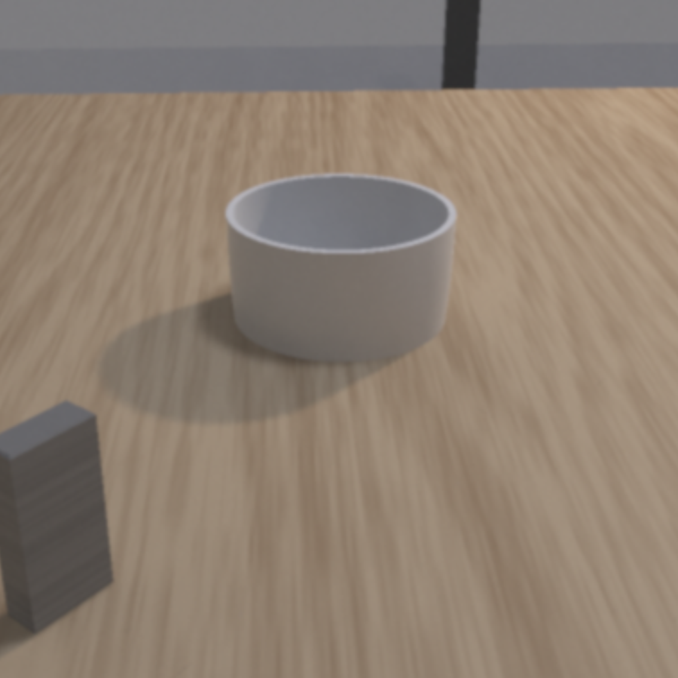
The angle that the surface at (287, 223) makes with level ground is 88 degrees.
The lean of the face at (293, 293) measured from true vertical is 2 degrees.
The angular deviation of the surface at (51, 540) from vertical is 0 degrees.
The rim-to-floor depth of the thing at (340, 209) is 2 in.
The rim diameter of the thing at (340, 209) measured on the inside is 4 in.
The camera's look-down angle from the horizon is 27 degrees.
